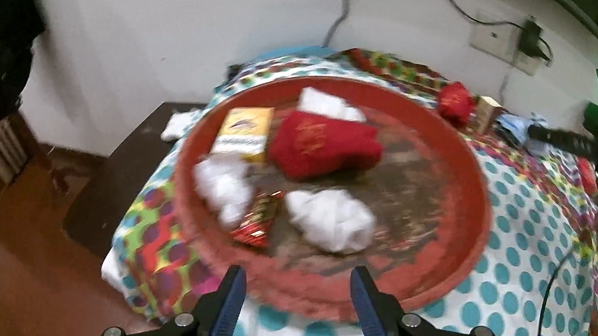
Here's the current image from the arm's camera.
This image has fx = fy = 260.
**the white cloth @ (332,220) broader than 9.2 centimetres
Options: Yes | No**
No

**Estimate the camera's range to the big round red tray.
Options: 54.0 centimetres | 116.6 centimetres | 25.0 centimetres**
25.0 centimetres

